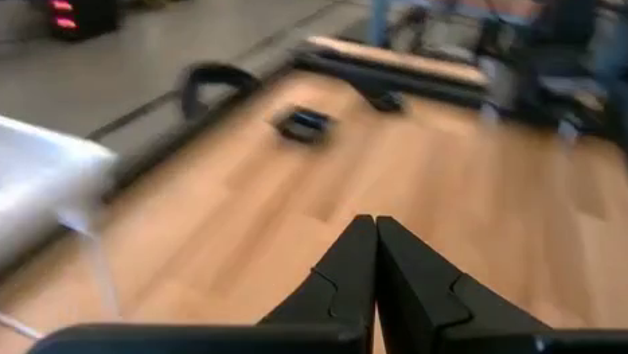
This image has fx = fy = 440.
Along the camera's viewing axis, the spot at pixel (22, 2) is 3.6 m out.
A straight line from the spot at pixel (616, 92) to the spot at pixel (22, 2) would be 4.4 m long.
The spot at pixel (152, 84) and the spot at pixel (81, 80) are 0.4 m apart.
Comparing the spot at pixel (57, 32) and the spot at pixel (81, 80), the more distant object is the spot at pixel (57, 32).
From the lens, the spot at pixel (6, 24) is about 3.4 m away.
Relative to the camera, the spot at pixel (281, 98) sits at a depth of 0.6 m.
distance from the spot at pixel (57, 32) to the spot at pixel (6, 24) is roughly 0.5 m
